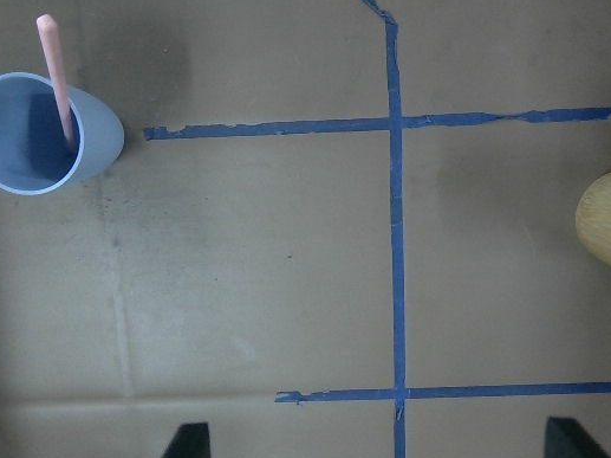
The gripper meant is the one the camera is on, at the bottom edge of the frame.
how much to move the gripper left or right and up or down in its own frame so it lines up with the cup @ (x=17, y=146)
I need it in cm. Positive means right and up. (-25, 10)
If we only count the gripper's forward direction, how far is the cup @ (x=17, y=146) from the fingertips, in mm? 255
